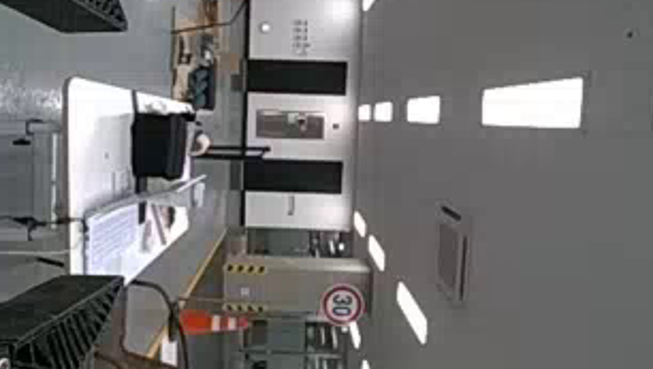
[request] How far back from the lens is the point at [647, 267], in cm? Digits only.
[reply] 206.0
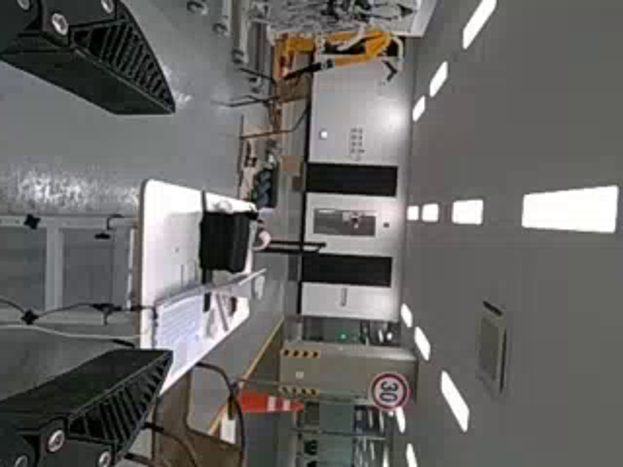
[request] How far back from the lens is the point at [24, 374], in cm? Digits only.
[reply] 165.5
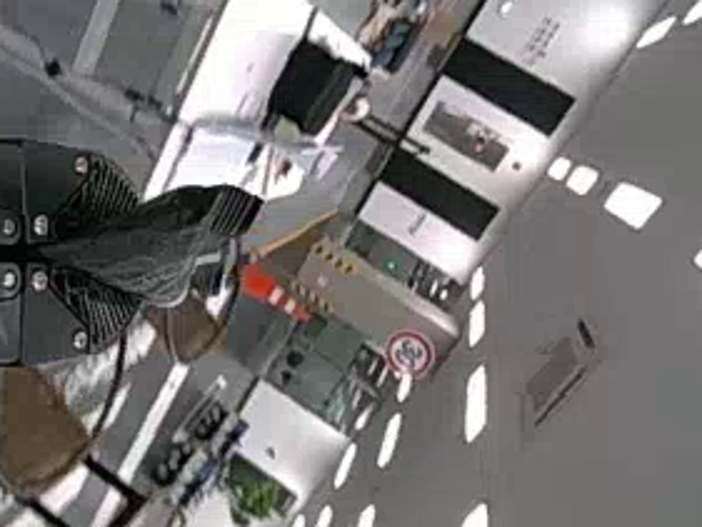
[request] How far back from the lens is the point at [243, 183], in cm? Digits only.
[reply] 154.9
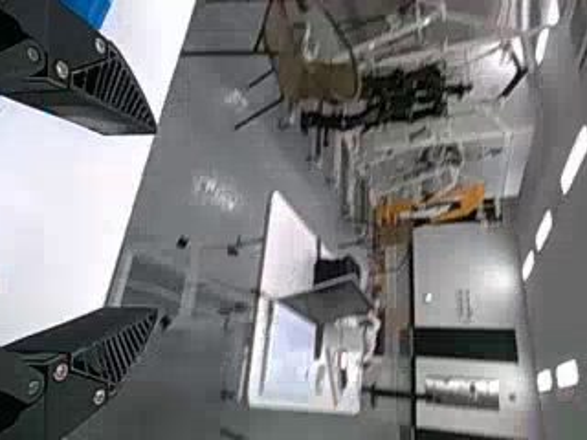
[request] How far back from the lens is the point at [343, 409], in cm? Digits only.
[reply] 166.9
